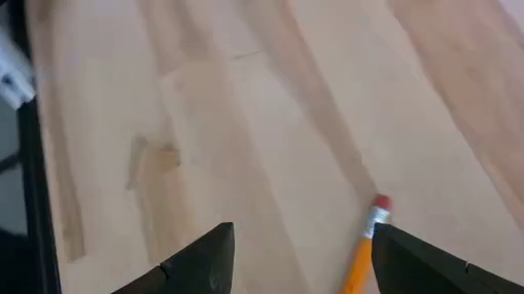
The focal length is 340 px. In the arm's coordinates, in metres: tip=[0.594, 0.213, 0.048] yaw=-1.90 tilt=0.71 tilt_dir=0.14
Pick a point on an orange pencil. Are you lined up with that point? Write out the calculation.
Orange pencil: pixel (380, 211)
Spot straight below the gripper: (337, 248)
Error right in the image ≈ 0.019 m
Error up in the image ≈ 0.015 m
Image right, in the arm's axes = (cos(yaw), sin(yaw)) = (cos(-1.90), sin(-1.90)) = (-0.323, -0.946)
Image up, in the arm's axes = (-sin(yaw), cos(yaw)) = (0.946, -0.323)
Move = error right × image right + error up × image up = 0.019 × (-0.323, -0.946) + 0.015 × (0.946, -0.323) = (0.008, -0.023) m
New position = tip + move = (0.594, 0.213) + (0.008, -0.023) = (0.602, 0.190) m
Distance to move = √(0.008² + (-0.023)²) = 0.024 m
Lined up (within 0.02 m)? 0.024 ≥ 0.02, so no
